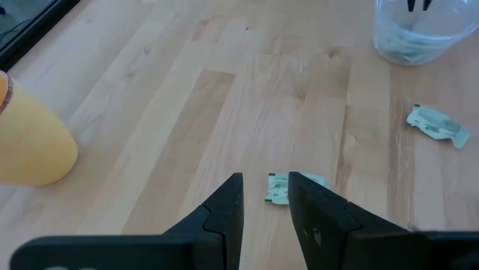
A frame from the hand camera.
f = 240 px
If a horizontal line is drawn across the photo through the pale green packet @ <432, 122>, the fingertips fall below it.
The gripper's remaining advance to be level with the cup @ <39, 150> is 10.6 cm.
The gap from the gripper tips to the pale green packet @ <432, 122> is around 24.3 cm.
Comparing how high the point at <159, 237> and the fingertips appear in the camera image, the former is lower.
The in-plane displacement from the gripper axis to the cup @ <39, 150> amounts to 19.7 cm to the left and 3.1 cm down.
